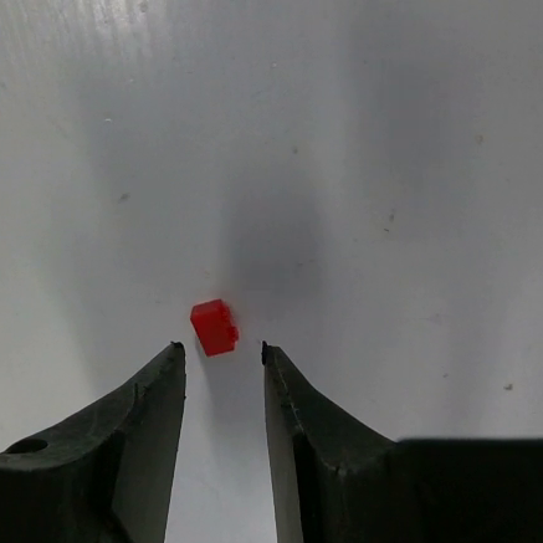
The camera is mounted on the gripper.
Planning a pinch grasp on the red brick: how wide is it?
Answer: roughly 13 millimetres
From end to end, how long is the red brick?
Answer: roughly 18 millimetres
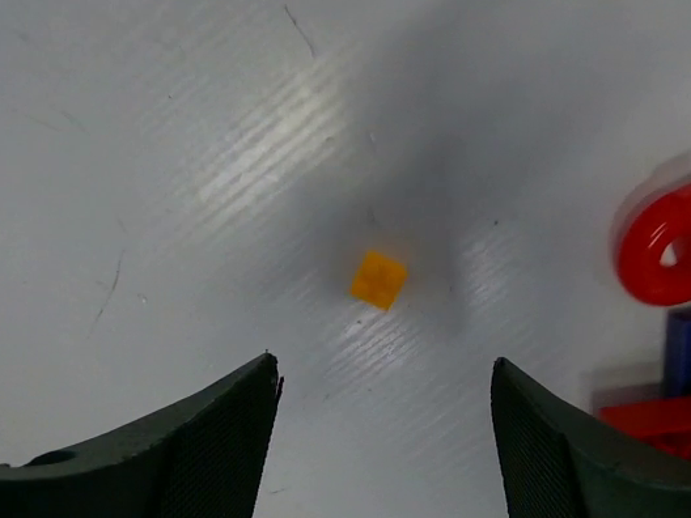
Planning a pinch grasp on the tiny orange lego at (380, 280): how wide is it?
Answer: roughly 18 millimetres
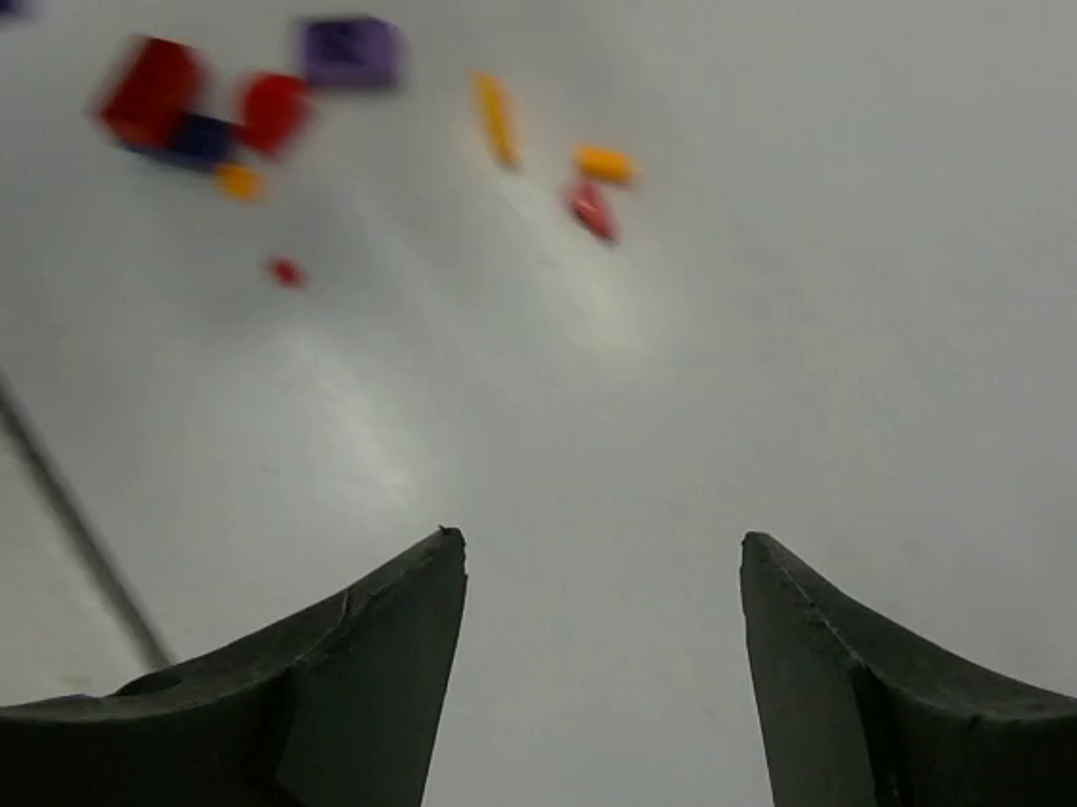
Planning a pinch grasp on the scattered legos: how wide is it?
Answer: roughly 40 millimetres
